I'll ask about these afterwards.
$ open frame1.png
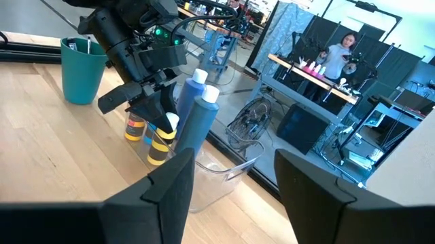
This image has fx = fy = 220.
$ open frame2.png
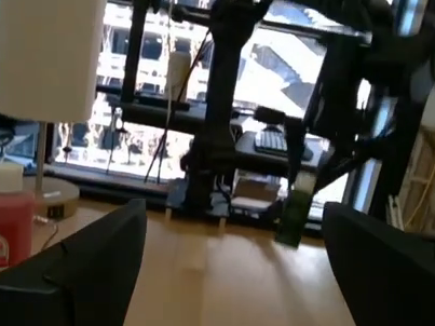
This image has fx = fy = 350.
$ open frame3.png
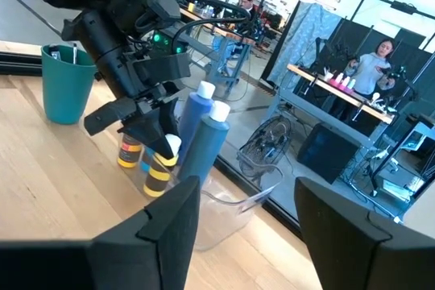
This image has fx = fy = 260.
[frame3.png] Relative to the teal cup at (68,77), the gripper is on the right.
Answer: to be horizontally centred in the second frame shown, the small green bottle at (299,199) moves left.
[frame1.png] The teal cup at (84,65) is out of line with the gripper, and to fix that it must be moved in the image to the right.
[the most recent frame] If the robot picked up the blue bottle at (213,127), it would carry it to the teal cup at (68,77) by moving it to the left in the frame.
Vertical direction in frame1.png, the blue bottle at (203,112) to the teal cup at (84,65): up.
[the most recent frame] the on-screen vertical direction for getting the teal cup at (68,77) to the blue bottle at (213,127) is down
